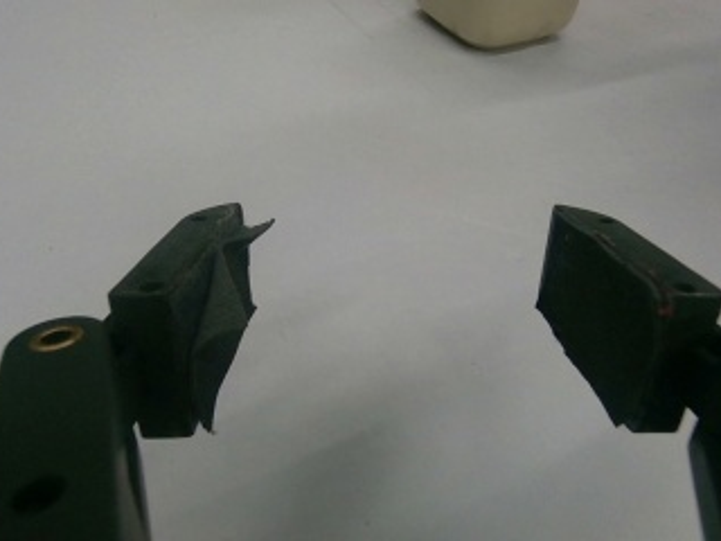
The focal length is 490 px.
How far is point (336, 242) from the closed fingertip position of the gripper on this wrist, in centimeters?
7.3

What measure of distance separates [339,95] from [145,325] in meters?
0.20

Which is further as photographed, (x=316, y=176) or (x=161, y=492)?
(x=316, y=176)

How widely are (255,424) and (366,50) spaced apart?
8.84 inches

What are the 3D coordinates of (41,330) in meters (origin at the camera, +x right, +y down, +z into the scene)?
(-0.049, 0.009, 0.076)

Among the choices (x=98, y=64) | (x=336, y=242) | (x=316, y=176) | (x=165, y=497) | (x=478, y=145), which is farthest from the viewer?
(x=98, y=64)

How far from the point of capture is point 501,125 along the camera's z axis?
0.24 m

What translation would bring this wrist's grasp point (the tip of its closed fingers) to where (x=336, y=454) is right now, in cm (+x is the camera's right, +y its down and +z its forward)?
(-1.3, 5.3, 2.1)

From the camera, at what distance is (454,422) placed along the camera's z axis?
0.444 feet

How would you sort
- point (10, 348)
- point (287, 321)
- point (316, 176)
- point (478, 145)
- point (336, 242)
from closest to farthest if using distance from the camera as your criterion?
point (10, 348) → point (287, 321) → point (336, 242) → point (316, 176) → point (478, 145)

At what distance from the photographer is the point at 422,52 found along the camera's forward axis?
281 millimetres

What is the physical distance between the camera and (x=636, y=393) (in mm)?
79

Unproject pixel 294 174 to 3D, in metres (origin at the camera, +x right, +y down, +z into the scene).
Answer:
(-0.027, -0.040, 0.203)

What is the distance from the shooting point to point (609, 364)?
0.283ft

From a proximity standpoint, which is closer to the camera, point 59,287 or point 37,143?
point 59,287

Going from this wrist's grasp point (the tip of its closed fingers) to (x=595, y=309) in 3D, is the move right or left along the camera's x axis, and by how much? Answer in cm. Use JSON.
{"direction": "right", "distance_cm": 3.6}

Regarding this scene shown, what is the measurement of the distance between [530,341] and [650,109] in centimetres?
17.8

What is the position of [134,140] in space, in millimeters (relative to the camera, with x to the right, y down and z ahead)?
(-98, -56, 213)

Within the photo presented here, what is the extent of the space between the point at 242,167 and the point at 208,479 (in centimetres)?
12.6

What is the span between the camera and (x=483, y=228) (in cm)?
18.7

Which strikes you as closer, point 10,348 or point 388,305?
point 10,348

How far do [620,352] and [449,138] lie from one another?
162 mm

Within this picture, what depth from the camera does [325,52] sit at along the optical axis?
0.903 feet

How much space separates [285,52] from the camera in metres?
0.27

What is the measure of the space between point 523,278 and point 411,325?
47mm

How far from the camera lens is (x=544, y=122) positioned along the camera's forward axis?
9.41 inches

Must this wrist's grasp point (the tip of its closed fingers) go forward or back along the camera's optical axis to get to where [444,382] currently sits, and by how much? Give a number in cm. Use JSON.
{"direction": "forward", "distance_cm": 3.6}
